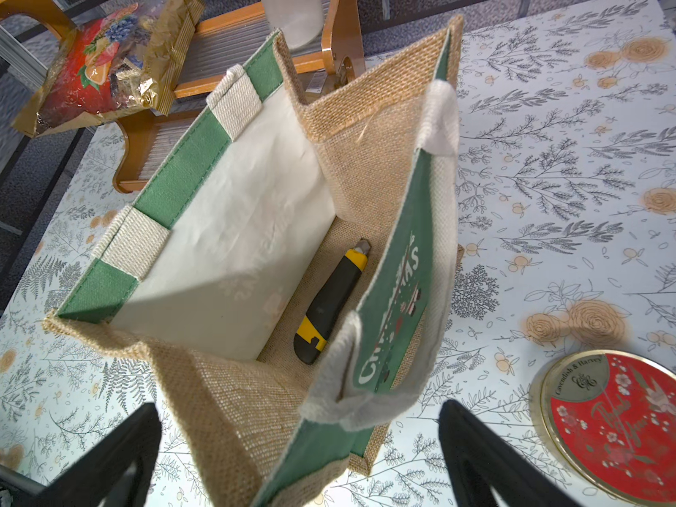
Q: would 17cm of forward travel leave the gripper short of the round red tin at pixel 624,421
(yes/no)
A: No
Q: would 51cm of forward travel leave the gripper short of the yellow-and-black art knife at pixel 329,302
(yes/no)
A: No
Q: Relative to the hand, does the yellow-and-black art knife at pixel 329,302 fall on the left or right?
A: Right, that's it.
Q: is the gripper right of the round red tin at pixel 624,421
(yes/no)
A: No
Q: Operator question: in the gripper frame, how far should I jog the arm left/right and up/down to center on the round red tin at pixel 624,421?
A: The sideways and vertical offset from the gripper's axis to the round red tin at pixel 624,421 is 24.7cm to the right and 11.3cm down.
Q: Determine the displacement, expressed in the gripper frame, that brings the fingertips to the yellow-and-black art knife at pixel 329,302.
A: Go 4.0cm to the right, 12.0cm down and 23.2cm forward.
